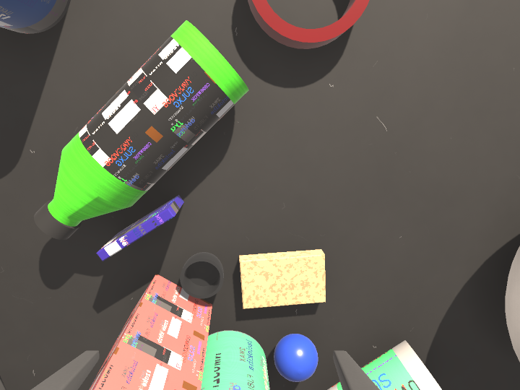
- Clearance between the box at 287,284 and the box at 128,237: 0.070 m
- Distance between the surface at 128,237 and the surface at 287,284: 0.143 m
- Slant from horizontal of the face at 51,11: 87°
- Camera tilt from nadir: 12°
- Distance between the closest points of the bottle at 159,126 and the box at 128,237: 0.015 m
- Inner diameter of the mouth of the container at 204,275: 0.032 m
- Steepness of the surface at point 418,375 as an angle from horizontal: 49°
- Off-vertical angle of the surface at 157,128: 73°
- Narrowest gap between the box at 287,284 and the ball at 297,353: 0.029 m
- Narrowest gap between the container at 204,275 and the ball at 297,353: 0.077 m
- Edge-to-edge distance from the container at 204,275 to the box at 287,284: 0.015 m
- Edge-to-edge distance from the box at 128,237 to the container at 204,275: 0.043 m
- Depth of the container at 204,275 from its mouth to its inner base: 0.016 m
